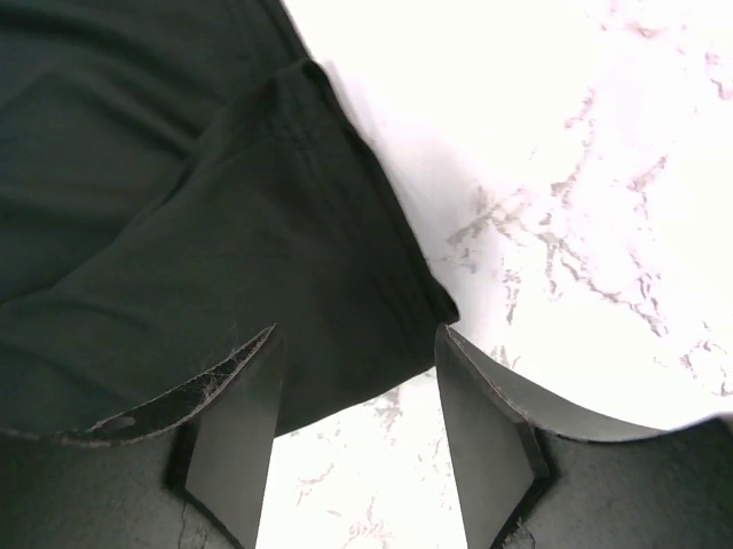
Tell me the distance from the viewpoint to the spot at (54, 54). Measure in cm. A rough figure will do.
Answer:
21 cm
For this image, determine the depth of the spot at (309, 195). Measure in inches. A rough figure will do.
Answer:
7 in
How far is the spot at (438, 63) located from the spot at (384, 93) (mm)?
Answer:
24 mm
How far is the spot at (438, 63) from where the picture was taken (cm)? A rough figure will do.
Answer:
17 cm
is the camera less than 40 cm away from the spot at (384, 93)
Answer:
yes
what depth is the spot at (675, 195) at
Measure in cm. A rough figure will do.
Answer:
16 cm
